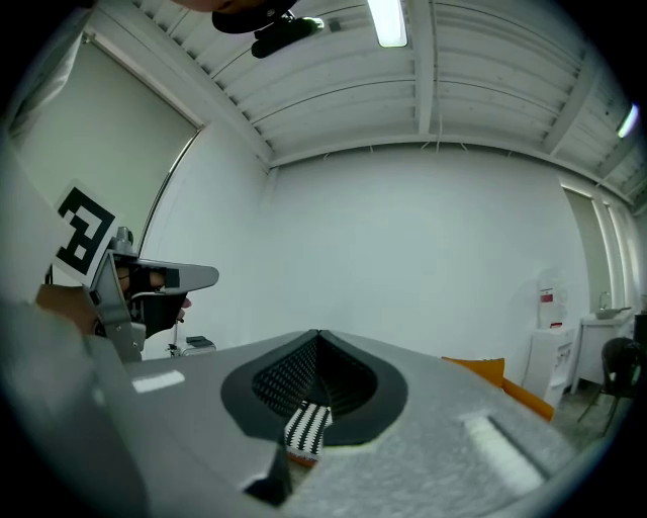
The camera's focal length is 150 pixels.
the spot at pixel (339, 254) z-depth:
132 cm
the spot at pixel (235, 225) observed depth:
146 cm
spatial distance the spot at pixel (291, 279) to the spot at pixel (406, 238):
108 cm
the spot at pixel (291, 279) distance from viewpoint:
143 cm
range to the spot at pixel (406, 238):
114 cm
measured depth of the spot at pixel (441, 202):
109 cm
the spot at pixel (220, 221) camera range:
130 cm
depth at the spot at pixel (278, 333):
134 cm
